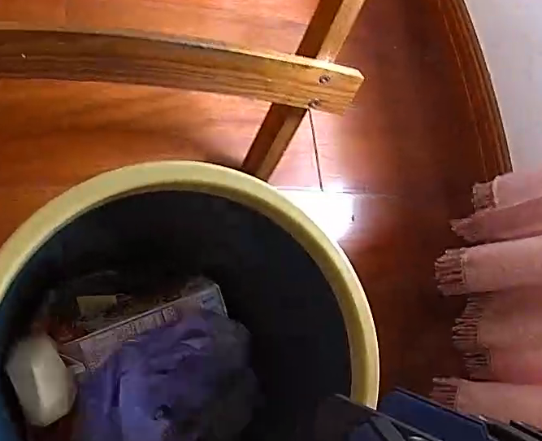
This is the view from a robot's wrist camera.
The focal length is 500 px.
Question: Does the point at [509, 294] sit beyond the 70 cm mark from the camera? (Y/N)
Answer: N.

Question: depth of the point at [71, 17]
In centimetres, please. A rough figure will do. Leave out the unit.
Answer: 51

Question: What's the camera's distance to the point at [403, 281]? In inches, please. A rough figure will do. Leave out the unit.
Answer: 26

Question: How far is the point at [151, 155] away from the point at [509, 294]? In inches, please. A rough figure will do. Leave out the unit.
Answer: 17

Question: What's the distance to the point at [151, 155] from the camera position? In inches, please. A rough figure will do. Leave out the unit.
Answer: 20

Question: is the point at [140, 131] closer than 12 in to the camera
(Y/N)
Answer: N.

